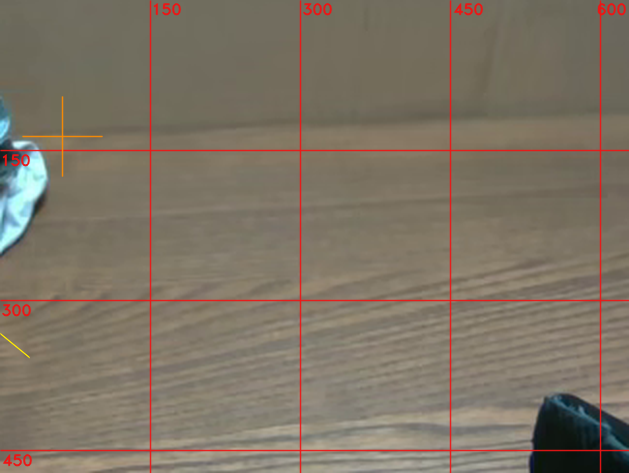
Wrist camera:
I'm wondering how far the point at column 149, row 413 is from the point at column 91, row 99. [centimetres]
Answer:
About 36.1cm
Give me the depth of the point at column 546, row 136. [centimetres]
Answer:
About 66.8cm
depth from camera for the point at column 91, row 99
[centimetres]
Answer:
About 57.1cm
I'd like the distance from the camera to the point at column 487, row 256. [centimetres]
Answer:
About 46.5cm
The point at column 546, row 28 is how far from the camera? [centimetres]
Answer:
About 67.2cm
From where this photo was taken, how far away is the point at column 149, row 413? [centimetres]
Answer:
About 31.3cm
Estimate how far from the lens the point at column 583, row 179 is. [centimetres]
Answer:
About 58.9cm
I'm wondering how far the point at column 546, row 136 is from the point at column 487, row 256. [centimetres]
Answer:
About 26.0cm
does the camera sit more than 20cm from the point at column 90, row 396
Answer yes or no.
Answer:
Yes
